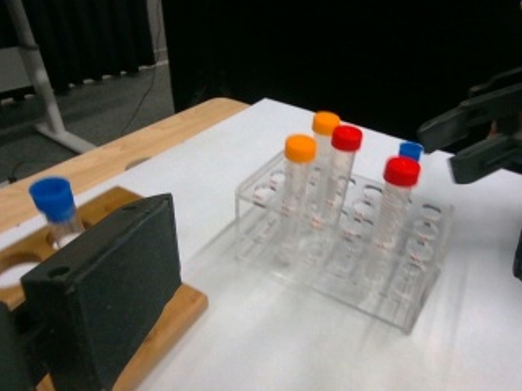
- With left and right reversed by mistake, which of the blue cap at (49,191) or the red cap at (403,166) would be picked as 'the one on the left'?
- the red cap
- Between the red cap at (403,166) and the blue cap at (49,191), which has the larger pixel column number, counting from the image's left edge: the red cap at (403,166) or the blue cap at (49,191)?
- the red cap
